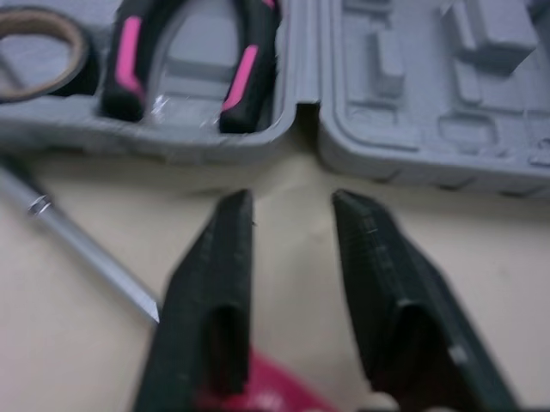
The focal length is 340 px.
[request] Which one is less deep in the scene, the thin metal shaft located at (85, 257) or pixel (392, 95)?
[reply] the thin metal shaft located at (85, 257)
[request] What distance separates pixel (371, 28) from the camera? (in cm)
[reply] 13.6 centimetres
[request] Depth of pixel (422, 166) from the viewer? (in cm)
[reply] 10.8 centimetres
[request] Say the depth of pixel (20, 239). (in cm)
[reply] 9.8 centimetres
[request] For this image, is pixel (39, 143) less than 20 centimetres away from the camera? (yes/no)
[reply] yes
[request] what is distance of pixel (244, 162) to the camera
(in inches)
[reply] 4.4 inches
